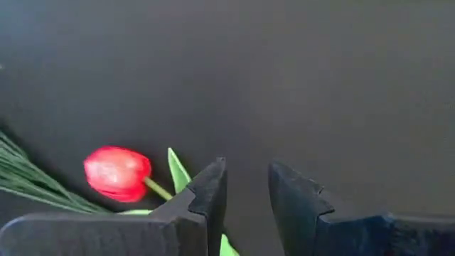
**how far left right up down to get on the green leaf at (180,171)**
Left: 4.9cm, down: 3.7cm

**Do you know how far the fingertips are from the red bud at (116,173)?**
About 9.8cm

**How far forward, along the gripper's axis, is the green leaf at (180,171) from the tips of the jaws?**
About 6.3cm

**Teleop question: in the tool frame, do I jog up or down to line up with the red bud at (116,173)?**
Down

